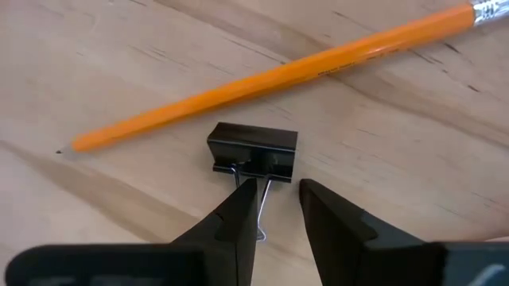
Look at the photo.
<question>Measure how far the orange pencil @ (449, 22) is from the gripper's fingertips. Answer in metres. Round it.</question>
<answer>roughly 0.08 m</answer>
